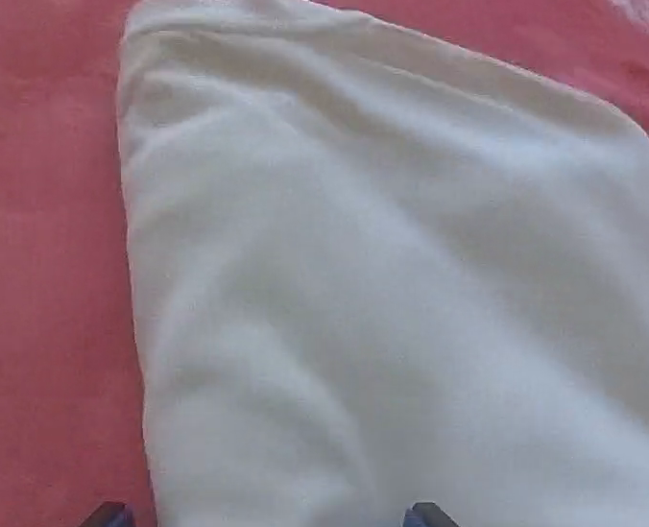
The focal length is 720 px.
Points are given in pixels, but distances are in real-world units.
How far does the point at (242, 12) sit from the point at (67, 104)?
As the crow flies, the point at (67, 104) to the point at (242, 12) is 6.5 cm.

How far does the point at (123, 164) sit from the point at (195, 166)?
As the crow flies, the point at (195, 166) to the point at (123, 164) is 3.0 cm.

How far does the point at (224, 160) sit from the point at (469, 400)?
As the crow flies, the point at (469, 400) to the point at (224, 160) is 8.9 cm.

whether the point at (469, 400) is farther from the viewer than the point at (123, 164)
nope

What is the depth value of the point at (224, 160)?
The point at (224, 160) lies at roughly 18.9 cm from the camera.

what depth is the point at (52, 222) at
The estimated depth of the point at (52, 222) from the camera is 19.8 cm.

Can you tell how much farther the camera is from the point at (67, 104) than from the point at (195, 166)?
The depth of the point at (67, 104) exceeds that of the point at (195, 166) by 3.6 cm.

